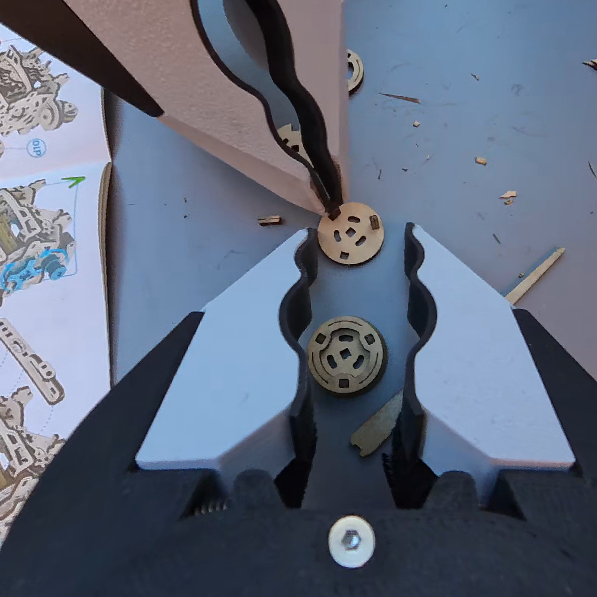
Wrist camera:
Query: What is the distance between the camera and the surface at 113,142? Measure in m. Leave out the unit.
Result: 0.183
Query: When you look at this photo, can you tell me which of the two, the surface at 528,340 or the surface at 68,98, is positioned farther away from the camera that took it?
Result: surface at 68,98
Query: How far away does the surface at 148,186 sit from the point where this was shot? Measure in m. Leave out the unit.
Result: 0.175
